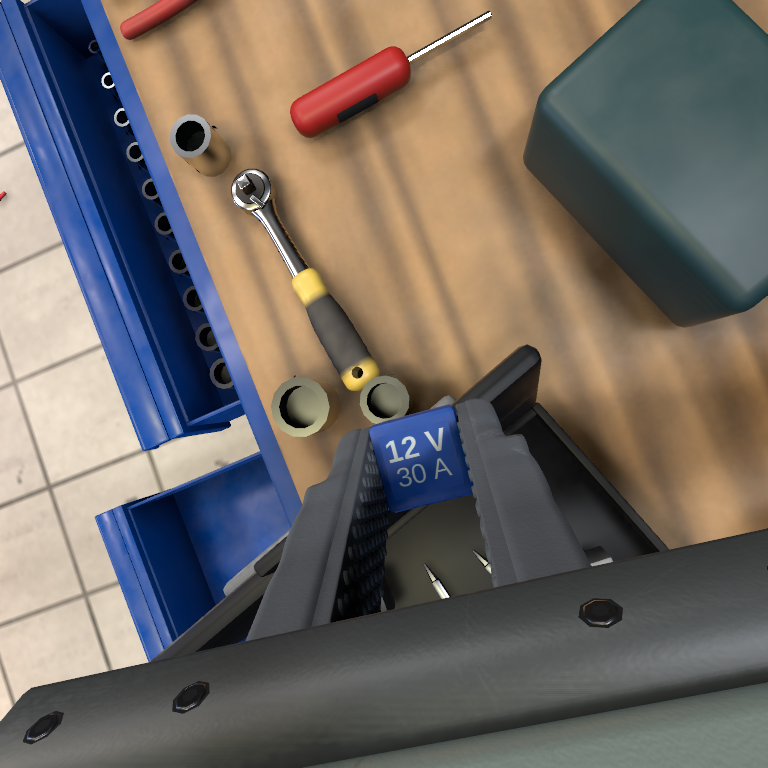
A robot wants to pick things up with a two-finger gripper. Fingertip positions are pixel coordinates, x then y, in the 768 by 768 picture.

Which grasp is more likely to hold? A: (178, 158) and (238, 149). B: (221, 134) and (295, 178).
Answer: A

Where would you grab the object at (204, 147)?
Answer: [[185, 178], [230, 126]]

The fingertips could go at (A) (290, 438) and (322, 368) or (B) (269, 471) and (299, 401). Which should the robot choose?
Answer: A

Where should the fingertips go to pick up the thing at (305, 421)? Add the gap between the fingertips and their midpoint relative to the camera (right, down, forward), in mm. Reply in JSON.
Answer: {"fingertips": [[307, 364], [314, 447]], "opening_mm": 65, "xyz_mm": [-58, 17, 438]}

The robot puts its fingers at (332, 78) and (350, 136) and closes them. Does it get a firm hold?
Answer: Yes

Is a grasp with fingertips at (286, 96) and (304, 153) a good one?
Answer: No

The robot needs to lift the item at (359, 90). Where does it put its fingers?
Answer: [[341, 56], [390, 130]]

